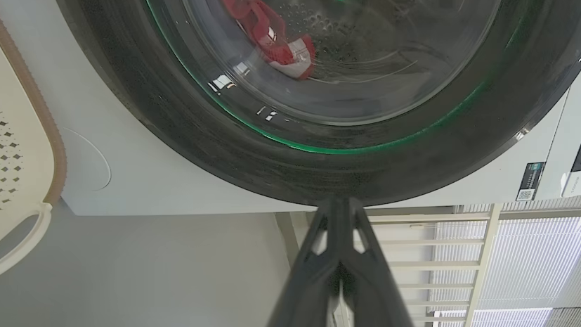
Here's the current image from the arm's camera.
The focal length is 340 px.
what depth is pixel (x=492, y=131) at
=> Around 12.8 inches
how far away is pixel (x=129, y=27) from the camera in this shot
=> Around 13.7 inches
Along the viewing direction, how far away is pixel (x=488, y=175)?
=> Around 16.2 inches
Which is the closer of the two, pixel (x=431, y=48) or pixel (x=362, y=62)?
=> Pixel (x=431, y=48)
